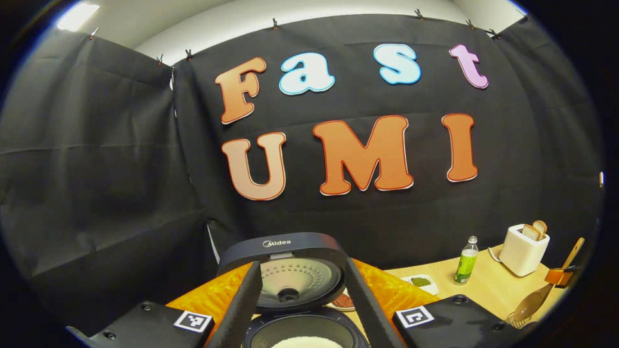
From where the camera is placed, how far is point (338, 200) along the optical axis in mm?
783

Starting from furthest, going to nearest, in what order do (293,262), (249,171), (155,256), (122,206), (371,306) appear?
(249,171)
(155,256)
(122,206)
(293,262)
(371,306)

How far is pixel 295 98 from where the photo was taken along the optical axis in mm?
800

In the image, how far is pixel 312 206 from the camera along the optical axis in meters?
0.814

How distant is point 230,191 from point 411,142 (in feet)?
2.819

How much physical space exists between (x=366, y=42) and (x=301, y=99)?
43.1 cm

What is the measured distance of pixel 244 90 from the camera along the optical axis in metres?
0.860

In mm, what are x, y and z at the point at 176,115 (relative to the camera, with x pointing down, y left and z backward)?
(-385, 751, -944)

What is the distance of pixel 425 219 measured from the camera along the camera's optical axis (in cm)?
68.9

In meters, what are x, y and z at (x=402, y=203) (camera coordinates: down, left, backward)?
(0.124, -0.353, -0.715)

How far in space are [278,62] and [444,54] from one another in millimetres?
769

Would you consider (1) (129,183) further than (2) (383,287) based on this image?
Yes

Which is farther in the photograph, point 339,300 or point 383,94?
point 383,94

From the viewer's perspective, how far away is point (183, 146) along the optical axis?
95.0 cm

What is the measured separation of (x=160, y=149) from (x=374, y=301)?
3.393 feet

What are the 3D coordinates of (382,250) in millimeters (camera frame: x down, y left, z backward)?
(349, -302, -748)

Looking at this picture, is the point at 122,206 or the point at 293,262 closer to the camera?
the point at 293,262

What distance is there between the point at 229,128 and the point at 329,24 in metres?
0.775

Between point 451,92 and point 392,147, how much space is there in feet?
1.266

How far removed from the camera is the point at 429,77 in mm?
639

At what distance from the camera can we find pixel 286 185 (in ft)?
2.754

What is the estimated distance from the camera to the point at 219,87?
2.955 ft

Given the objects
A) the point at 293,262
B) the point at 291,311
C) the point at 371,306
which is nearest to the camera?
the point at 371,306
